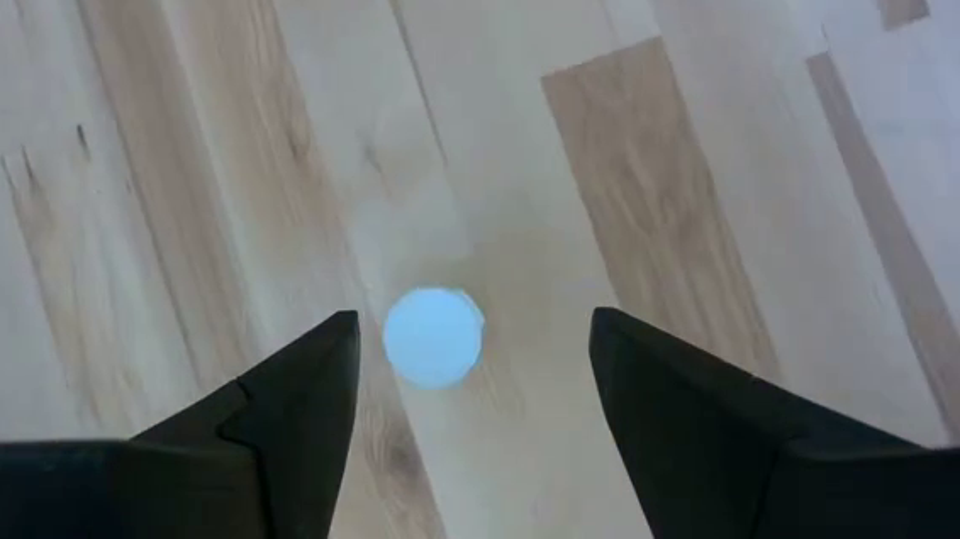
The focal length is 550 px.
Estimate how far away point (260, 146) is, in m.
0.217
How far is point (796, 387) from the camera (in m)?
0.193
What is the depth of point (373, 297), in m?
0.211
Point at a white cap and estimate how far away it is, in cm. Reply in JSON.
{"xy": [433, 338], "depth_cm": 14.6}
